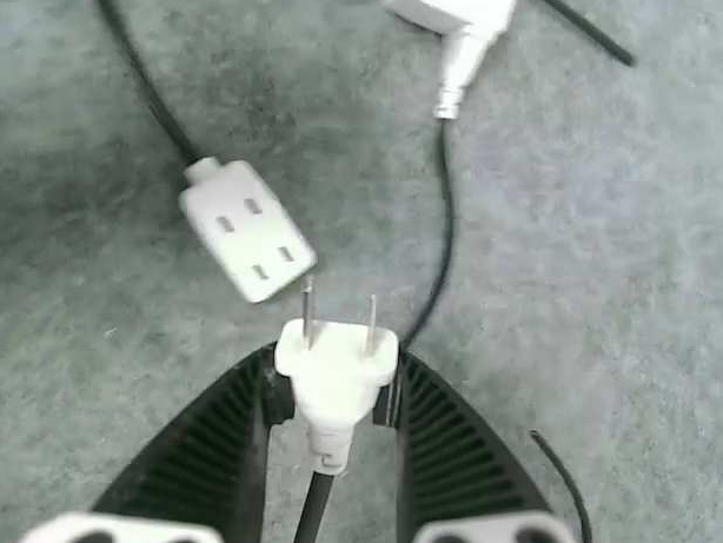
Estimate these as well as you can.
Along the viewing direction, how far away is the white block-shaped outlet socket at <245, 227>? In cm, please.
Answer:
Maybe 20.0 cm.
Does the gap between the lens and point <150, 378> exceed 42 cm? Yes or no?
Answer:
no
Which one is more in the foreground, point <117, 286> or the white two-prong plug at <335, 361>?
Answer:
The nearer one is the white two-prong plug at <335, 361>.
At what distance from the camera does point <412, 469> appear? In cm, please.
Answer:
Looks like 9.2 cm.
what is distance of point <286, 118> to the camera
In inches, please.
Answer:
I'd estimate 8.8 in.
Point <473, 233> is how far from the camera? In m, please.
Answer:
0.249 m or so.
